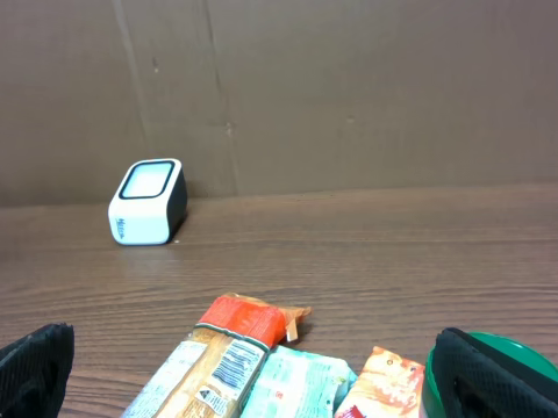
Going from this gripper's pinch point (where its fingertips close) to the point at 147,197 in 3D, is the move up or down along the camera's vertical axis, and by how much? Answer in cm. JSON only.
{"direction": "up", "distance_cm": 5.0}

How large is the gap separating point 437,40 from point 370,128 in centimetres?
14.3

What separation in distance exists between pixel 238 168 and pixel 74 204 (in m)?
0.336

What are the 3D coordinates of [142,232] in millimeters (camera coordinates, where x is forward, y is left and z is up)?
(521, 193, -34)

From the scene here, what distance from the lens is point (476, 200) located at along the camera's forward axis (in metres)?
0.551

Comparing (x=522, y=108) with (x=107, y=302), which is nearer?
(x=107, y=302)

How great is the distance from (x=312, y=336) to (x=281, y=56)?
0.396 m

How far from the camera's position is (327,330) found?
352 millimetres

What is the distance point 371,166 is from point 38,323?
49.6 cm

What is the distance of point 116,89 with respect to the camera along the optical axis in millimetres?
607

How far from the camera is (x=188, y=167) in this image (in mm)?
650

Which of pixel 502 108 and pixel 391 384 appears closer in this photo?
pixel 391 384

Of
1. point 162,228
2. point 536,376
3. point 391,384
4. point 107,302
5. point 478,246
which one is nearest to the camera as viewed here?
point 536,376

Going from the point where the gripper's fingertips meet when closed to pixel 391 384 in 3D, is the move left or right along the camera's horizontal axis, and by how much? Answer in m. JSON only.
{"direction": "right", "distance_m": 0.084}

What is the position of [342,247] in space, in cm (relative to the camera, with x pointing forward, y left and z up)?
(47.3, -7.7, -4.8)

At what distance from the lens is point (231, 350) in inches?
11.49

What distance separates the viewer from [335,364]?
28.2 cm

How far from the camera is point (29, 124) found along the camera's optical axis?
661mm

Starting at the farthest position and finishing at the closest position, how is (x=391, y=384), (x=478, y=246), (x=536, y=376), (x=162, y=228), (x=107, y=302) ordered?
(x=162, y=228)
(x=478, y=246)
(x=107, y=302)
(x=391, y=384)
(x=536, y=376)

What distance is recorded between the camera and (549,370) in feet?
0.642

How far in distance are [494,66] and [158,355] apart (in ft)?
1.789

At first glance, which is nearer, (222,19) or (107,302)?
(107,302)

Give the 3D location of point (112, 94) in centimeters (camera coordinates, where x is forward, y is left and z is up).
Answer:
(61.2, 28.0, 19.2)

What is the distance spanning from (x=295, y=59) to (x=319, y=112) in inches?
3.29

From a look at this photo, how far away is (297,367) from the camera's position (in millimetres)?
286

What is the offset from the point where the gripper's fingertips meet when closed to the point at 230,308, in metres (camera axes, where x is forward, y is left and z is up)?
(0.241, 0.037, -0.055)

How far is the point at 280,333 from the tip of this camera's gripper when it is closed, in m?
0.234
